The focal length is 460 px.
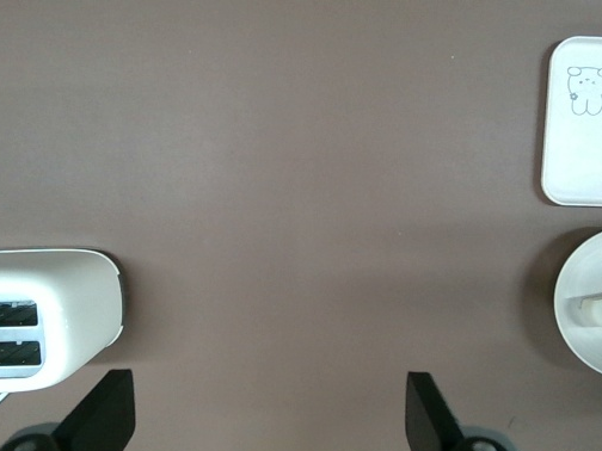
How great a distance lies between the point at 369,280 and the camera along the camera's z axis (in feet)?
2.073

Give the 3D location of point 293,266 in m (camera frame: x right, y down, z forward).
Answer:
(-0.011, 0.056, 0.628)

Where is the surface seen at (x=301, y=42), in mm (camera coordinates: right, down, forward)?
(1, -239, 602)

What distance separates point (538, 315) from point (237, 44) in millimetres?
551

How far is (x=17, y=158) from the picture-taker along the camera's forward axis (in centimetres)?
60.8

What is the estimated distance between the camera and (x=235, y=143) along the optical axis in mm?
612

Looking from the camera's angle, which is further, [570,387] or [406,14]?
[570,387]

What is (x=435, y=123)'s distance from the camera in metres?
0.615

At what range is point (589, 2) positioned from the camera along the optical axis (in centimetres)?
60.5

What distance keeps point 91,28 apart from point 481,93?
52.0 centimetres

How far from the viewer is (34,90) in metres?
0.601

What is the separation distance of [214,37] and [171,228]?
257 mm

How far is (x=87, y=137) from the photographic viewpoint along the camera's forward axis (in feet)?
1.994

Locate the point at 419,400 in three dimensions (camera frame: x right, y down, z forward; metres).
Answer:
(0.034, 0.050, 0.131)

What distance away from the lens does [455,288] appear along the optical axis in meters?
0.635

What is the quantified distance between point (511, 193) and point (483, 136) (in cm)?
8.7

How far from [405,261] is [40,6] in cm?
58.6

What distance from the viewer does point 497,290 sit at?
63.8 centimetres

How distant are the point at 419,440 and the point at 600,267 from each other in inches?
24.67
